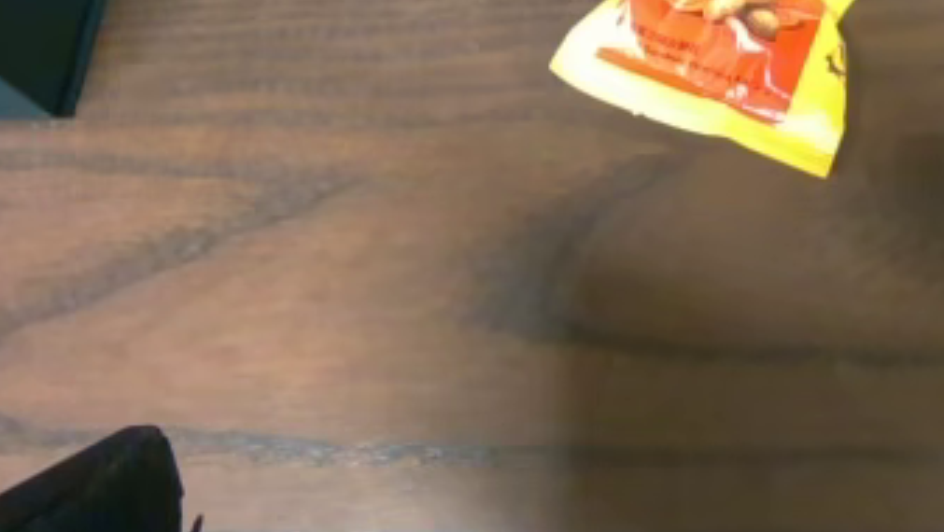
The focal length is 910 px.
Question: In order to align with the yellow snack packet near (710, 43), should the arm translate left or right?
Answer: right

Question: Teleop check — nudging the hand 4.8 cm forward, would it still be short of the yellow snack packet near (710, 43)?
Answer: Yes.

